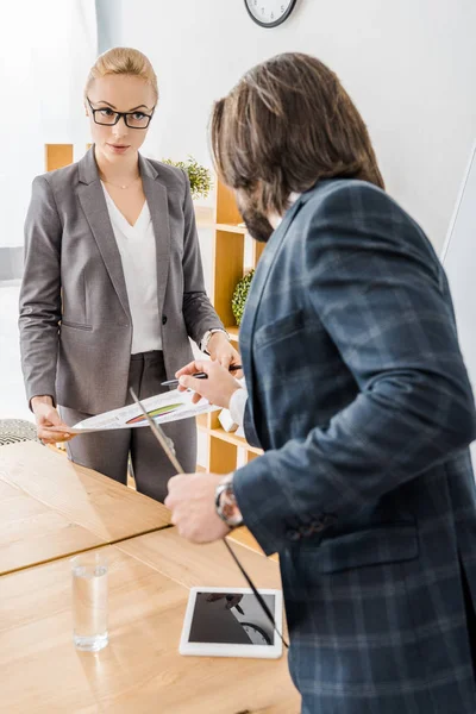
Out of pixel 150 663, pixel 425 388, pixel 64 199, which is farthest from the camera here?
pixel 64 199

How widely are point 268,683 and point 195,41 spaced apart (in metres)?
3.08

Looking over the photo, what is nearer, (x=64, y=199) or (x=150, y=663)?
(x=150, y=663)

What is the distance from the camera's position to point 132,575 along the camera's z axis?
59.4 inches

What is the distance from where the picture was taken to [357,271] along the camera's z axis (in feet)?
2.75

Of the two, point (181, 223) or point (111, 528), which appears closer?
point (111, 528)

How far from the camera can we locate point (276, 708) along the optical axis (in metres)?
1.14

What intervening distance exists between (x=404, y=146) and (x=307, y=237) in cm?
210

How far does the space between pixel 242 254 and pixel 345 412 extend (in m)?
2.62

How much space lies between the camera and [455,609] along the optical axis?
930 mm

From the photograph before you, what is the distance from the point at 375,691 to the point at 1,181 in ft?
11.4

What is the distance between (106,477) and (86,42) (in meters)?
2.77

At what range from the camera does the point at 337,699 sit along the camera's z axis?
0.93 m

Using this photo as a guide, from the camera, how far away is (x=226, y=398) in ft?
4.42

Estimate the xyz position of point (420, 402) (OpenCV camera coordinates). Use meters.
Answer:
(0.18, 0.05, 0.80)

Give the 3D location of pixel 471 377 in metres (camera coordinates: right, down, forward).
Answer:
(0.65, 0.06, 2.26)

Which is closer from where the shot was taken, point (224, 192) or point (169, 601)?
point (169, 601)

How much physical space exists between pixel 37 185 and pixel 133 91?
35 centimetres

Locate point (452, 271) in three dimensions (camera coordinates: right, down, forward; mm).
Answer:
(610, -242, 2320)

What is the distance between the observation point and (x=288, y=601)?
1.00 meters

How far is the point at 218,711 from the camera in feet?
3.69

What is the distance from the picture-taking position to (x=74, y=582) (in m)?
1.26

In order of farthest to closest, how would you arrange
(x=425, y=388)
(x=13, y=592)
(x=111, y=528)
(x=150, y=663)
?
(x=111, y=528), (x=13, y=592), (x=150, y=663), (x=425, y=388)
